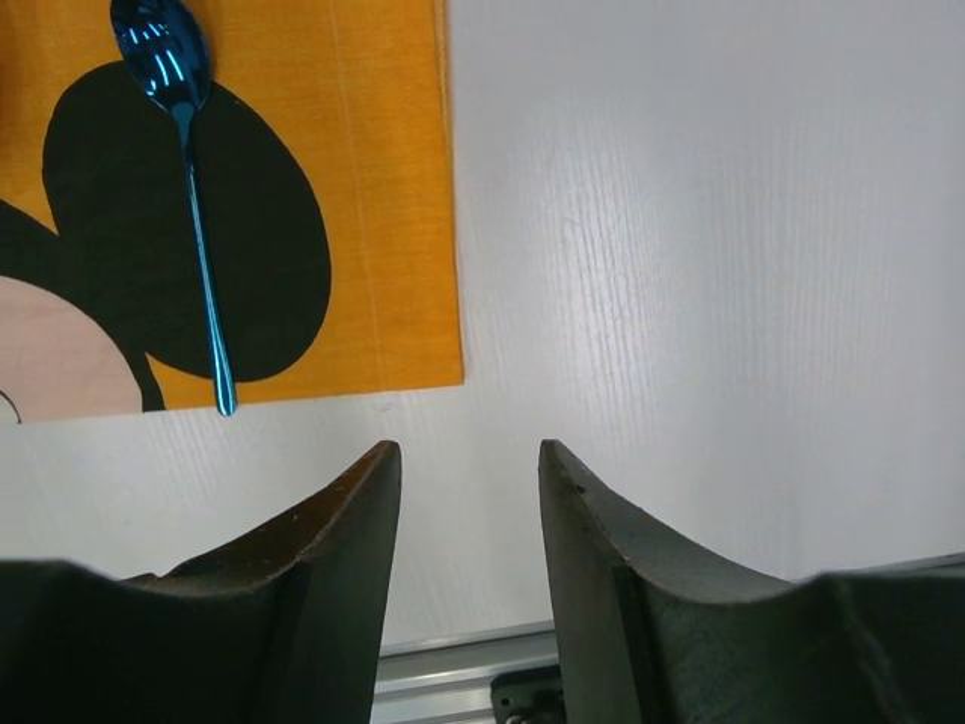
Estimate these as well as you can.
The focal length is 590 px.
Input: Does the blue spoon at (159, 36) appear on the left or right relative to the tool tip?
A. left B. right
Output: A.
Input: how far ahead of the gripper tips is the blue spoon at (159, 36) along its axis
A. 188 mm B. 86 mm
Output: A.
